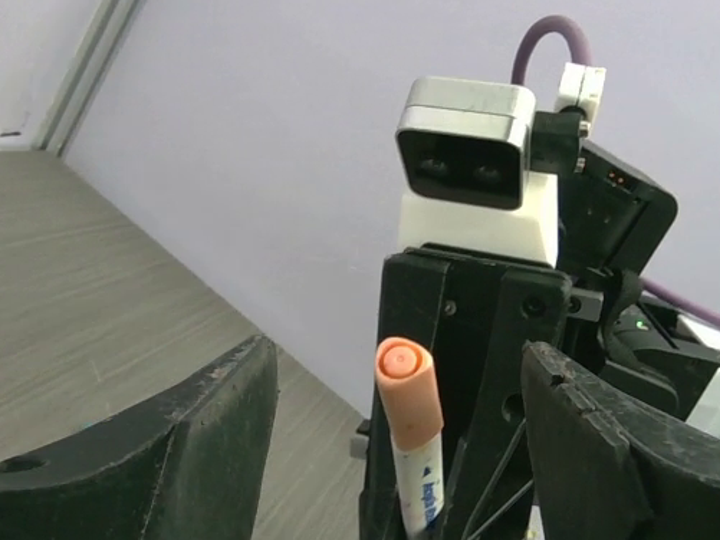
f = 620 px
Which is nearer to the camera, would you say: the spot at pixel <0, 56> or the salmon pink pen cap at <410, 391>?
salmon pink pen cap at <410, 391>

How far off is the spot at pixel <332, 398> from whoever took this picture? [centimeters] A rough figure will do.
76

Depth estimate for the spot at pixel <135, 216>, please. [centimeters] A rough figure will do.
83

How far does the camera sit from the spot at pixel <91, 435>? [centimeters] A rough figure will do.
9

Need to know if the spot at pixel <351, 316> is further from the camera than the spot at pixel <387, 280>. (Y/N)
Y

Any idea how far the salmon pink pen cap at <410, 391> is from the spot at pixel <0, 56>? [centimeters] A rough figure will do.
76

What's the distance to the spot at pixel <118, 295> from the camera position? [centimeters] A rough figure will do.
68

